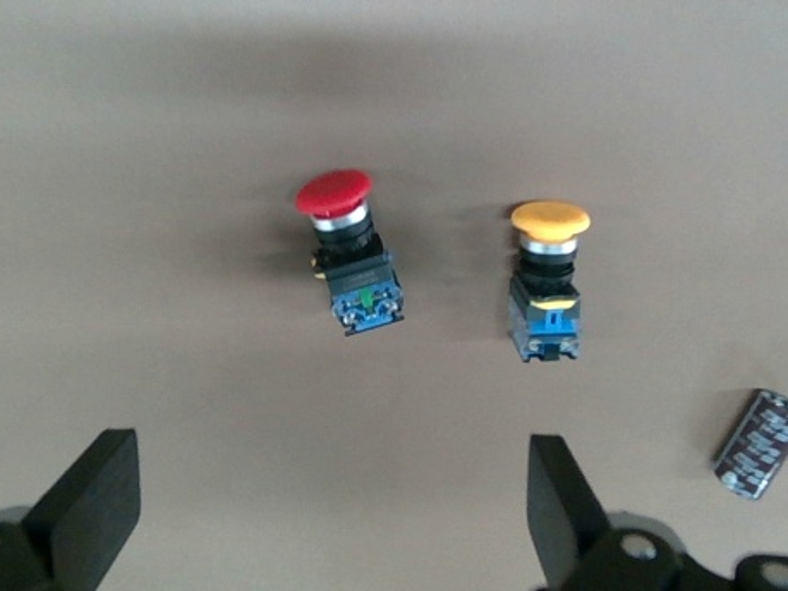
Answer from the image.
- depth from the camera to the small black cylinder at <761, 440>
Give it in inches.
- 15.6 inches
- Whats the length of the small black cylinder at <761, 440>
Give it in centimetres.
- 6.7 centimetres
